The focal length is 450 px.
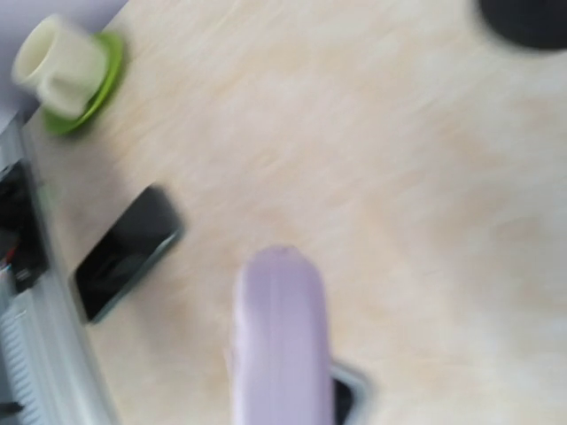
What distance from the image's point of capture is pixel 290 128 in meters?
0.39

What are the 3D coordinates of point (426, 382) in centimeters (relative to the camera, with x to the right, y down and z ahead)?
(9.6, 11.1, 27.7)

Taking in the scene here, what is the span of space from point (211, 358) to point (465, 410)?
199mm

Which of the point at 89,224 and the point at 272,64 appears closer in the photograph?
the point at 272,64

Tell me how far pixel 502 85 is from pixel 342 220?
15.8 cm

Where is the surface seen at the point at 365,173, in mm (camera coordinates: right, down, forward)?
(66, -30, 342)

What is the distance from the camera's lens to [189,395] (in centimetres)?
35.7

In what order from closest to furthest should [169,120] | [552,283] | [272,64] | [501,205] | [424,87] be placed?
[552,283], [501,205], [424,87], [272,64], [169,120]

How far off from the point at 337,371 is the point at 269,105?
237 mm

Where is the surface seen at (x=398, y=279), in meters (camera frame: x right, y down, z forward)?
(0.083, 0.046, 0.307)

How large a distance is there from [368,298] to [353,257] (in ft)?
0.11

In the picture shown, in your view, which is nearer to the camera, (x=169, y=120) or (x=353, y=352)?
(x=353, y=352)

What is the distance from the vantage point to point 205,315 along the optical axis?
37.3 centimetres

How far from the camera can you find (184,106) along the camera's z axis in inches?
18.20

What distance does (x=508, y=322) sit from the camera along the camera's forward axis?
26.4 cm

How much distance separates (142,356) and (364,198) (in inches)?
9.55

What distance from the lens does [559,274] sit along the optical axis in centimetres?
25.7

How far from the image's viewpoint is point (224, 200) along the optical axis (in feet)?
1.31

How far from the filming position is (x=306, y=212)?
0.36 m

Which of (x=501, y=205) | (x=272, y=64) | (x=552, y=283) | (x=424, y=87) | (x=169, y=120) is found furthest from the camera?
(x=169, y=120)

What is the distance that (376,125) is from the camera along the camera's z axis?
0.35 meters

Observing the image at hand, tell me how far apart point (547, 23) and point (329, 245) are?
234mm

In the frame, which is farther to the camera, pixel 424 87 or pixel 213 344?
pixel 213 344
